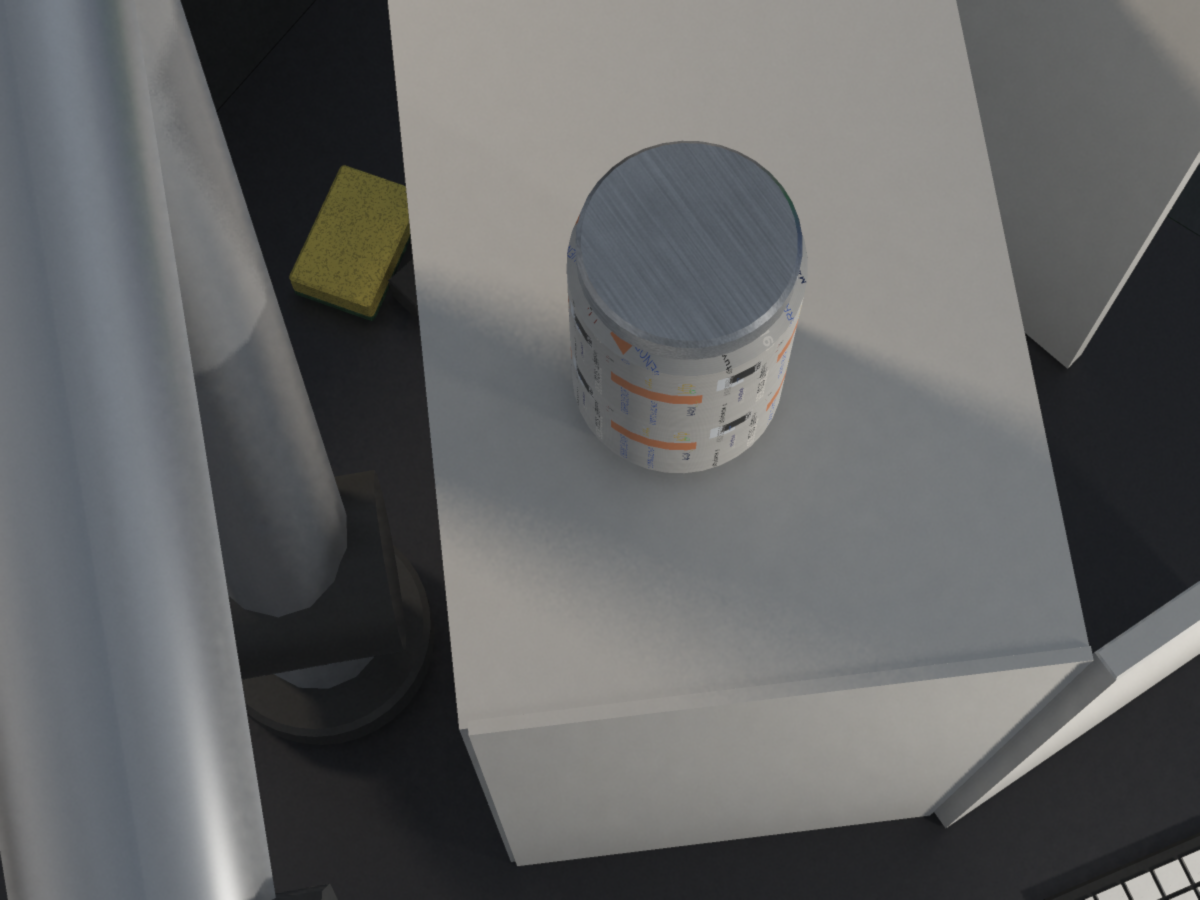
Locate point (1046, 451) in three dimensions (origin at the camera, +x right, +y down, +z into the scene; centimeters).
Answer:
(18.6, 0.1, 81.5)

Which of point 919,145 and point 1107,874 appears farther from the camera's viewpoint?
point 1107,874

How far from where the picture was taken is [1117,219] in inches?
43.27

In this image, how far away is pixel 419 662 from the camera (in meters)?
1.188

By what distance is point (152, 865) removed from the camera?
0.566 meters

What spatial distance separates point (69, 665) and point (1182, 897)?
31.51 inches

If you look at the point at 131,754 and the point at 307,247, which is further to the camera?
the point at 307,247

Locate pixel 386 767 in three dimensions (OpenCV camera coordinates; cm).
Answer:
(-13.1, 19.5, 120.1)

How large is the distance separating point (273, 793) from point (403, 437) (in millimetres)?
241

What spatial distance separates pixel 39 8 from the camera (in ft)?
1.855

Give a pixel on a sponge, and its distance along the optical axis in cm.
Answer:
(354, 244), 128.6 cm

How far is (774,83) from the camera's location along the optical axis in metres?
0.872

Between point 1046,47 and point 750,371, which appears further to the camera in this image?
point 1046,47

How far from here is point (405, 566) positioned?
120.6cm

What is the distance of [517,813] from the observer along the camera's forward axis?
985 mm

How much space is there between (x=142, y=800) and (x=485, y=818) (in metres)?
0.640

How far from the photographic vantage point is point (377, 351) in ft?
4.231

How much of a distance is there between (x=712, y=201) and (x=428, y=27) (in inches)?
9.39
